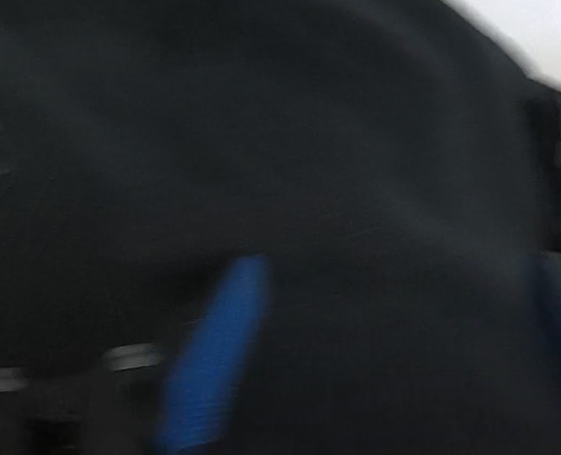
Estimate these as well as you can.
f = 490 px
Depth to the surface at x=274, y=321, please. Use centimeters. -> approx. 14.3 cm
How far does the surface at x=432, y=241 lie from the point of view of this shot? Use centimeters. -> approx. 16.9 cm
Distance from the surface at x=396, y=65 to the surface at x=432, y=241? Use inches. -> approx. 2.8 in
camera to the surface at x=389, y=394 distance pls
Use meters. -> approx. 0.147 m
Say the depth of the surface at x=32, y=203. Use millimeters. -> approx. 123 mm
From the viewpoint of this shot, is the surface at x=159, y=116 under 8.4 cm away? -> no
